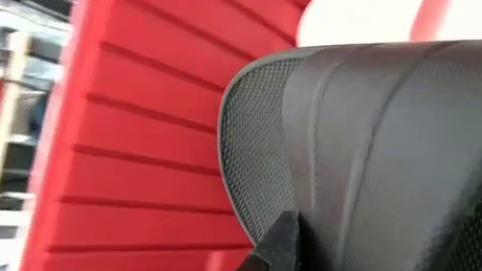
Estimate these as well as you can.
Does the wide strap at 365,183 lie closer than 2.4 centimeters to the tips of the claw?
[1] No
[2] Yes
Answer: 1
